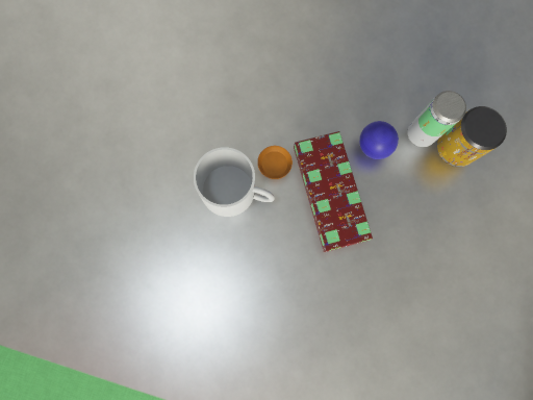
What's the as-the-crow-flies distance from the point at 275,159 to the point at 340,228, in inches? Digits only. 6.7
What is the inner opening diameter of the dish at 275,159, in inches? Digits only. 2.4
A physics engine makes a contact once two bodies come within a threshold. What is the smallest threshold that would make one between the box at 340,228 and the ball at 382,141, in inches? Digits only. 1.1
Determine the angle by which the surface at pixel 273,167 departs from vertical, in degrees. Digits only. 90
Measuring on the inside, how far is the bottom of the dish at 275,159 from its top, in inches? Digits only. 0.4
